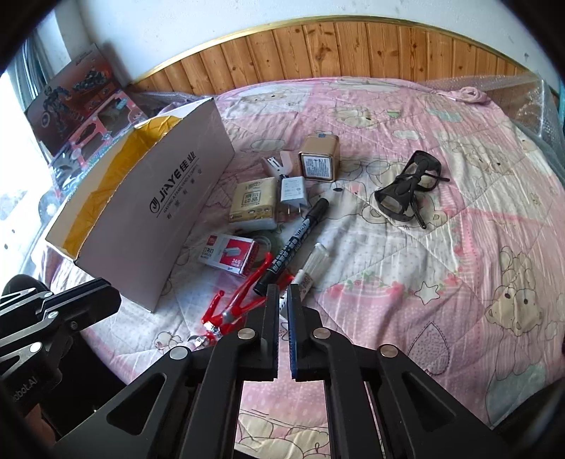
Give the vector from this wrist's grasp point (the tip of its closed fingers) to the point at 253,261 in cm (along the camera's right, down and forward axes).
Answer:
(-2.8, -0.9, 9.2)

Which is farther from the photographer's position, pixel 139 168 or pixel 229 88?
pixel 229 88

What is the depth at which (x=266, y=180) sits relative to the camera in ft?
0.919

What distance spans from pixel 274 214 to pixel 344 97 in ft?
1.403

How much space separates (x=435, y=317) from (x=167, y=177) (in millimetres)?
335

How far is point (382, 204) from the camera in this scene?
221 millimetres

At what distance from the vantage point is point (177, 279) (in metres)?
0.244

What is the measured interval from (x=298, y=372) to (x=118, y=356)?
0.886 ft

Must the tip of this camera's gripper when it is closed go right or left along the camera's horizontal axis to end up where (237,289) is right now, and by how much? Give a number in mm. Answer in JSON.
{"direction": "left", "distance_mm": 45}

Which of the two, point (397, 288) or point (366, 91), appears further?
point (366, 91)

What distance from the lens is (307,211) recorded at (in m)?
0.264

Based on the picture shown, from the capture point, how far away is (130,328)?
0.689ft

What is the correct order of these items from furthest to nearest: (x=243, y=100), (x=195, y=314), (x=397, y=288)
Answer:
1. (x=243, y=100)
2. (x=195, y=314)
3. (x=397, y=288)

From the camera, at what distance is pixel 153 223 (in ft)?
0.746

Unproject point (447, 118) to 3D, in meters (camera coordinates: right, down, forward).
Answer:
(0.395, -0.273, 0.342)

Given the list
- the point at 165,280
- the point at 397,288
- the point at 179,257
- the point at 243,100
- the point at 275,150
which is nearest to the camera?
the point at 397,288

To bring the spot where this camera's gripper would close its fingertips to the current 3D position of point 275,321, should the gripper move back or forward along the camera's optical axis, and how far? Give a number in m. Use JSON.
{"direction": "back", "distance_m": 0.044}

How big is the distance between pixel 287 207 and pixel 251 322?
0.190 metres

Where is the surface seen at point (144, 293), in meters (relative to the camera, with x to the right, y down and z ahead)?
(-0.157, 0.070, 0.212)

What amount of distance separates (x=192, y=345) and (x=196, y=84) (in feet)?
2.811

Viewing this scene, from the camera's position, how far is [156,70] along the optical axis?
0.589 m

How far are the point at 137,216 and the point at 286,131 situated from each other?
1.041 feet

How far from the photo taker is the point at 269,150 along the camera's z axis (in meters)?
0.363

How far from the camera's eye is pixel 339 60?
1.597ft

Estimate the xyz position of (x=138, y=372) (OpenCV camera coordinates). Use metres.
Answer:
(-0.164, 0.161, 0.174)

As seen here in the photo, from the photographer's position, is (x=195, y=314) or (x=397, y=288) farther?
(x=195, y=314)

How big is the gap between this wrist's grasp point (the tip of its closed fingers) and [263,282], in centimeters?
7.3
